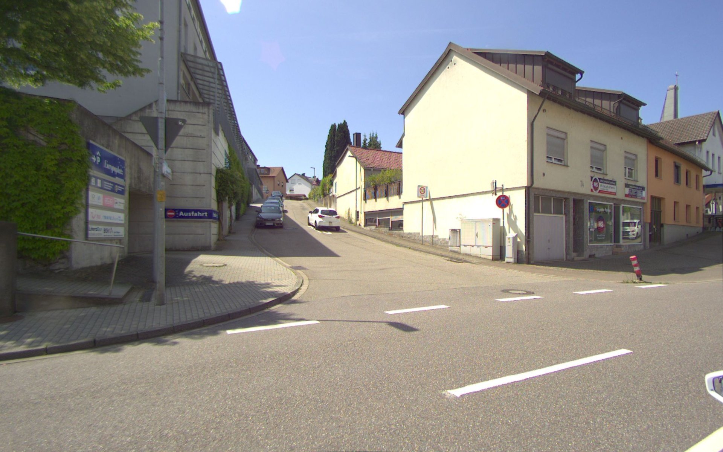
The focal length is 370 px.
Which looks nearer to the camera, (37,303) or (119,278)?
(37,303)

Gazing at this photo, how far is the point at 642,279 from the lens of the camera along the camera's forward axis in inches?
487

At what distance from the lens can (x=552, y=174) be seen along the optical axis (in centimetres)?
1680

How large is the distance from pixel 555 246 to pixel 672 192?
53.3 feet

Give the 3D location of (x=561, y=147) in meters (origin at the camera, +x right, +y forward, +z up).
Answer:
(9.32, 17.53, 3.70)

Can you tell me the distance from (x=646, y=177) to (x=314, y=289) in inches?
946

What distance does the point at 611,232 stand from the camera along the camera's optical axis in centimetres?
2143

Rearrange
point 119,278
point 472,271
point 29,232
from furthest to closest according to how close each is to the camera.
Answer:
point 472,271 → point 119,278 → point 29,232

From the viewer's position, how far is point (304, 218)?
30917 mm

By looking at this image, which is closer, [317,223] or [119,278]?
[119,278]

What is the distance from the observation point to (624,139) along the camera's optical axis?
21421mm

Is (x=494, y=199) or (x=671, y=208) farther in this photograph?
(x=671, y=208)

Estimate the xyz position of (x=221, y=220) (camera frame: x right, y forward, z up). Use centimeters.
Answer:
(-847, 2196, 48)

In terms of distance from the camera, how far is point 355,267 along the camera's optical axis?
12627 millimetres

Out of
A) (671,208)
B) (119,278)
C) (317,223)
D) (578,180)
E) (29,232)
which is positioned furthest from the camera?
(671,208)

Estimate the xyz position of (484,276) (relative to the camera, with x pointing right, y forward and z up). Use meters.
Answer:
(3.91, 12.02, -1.48)

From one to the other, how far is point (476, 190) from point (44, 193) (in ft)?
51.9

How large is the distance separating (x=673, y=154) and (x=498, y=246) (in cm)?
2001

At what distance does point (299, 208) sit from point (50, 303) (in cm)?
3545

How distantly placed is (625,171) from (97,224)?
2635cm

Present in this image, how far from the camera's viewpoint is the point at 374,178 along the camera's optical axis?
2602 centimetres

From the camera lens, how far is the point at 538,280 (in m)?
11.5

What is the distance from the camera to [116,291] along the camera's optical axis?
7574 mm
